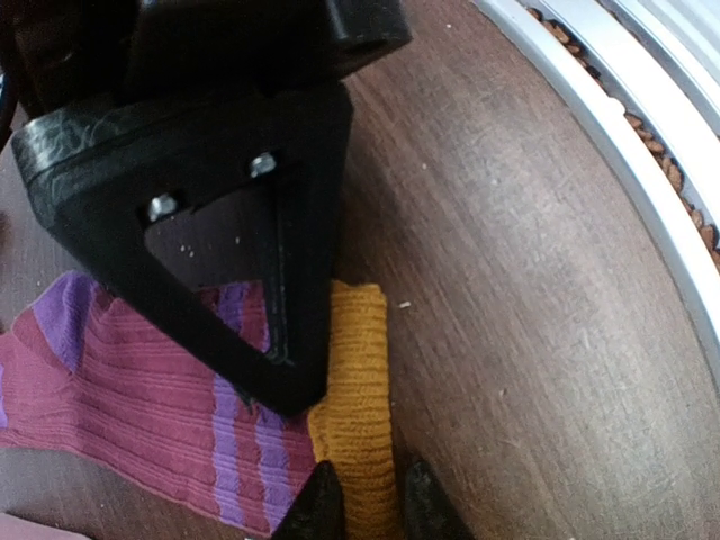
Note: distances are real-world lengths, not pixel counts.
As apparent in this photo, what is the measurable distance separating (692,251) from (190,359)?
163 millimetres

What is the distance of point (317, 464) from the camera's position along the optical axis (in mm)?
93

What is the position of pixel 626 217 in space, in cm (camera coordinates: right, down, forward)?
(7.3, -1.8, 9.0)

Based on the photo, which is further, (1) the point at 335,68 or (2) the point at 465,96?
(2) the point at 465,96

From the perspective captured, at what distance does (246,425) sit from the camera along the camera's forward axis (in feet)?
0.35

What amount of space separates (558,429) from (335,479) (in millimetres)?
59

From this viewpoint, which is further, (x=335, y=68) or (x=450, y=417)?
(x=450, y=417)

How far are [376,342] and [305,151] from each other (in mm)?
54

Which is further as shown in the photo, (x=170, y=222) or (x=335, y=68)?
(x=170, y=222)

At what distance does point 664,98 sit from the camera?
0.294ft

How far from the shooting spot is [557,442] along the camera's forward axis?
86 mm

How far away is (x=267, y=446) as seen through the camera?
10.5cm

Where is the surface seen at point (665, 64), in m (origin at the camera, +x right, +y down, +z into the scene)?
(0.105, -0.077, 0.091)

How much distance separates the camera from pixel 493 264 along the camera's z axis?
0.10 meters

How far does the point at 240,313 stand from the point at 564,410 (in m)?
0.10

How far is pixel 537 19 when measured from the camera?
0.11 metres

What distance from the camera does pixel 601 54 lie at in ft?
0.32
